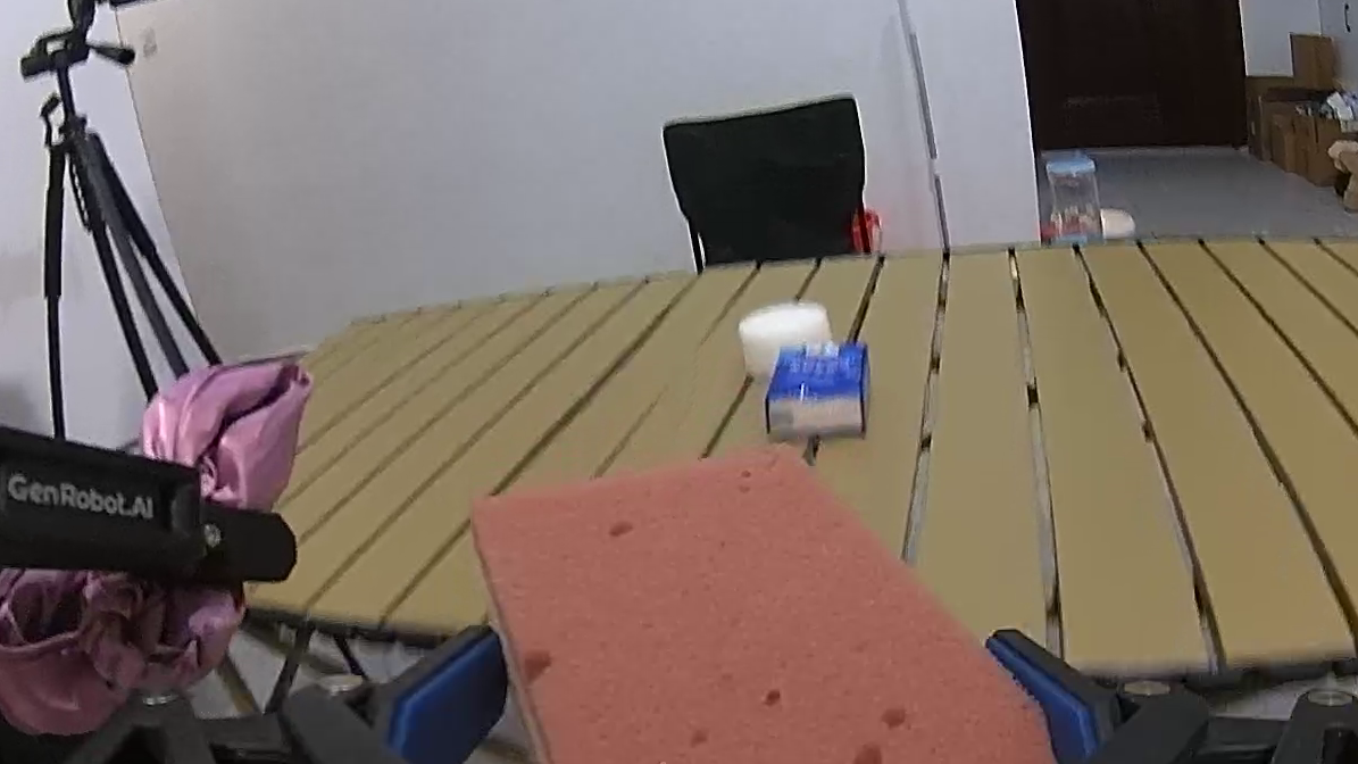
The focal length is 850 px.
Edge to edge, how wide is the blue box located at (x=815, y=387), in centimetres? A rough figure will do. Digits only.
6
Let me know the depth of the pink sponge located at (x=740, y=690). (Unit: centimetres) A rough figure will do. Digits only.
11
